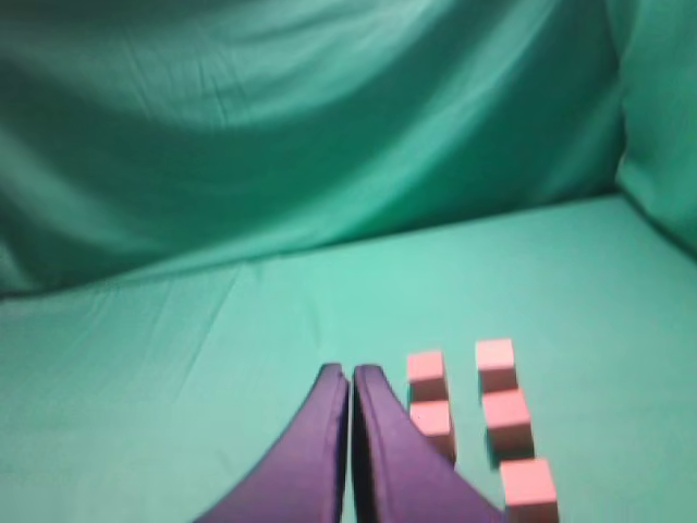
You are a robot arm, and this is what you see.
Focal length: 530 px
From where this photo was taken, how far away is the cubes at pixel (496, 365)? I'd estimate 44.0 centimeters.
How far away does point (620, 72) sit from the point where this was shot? 62.8 centimeters from the camera.
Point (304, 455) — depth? Looks like 8.0 centimeters.
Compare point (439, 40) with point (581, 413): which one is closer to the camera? Point (581, 413) is in front.
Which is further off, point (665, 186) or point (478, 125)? Point (478, 125), by depth.
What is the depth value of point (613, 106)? It's about 65.1 centimeters away.
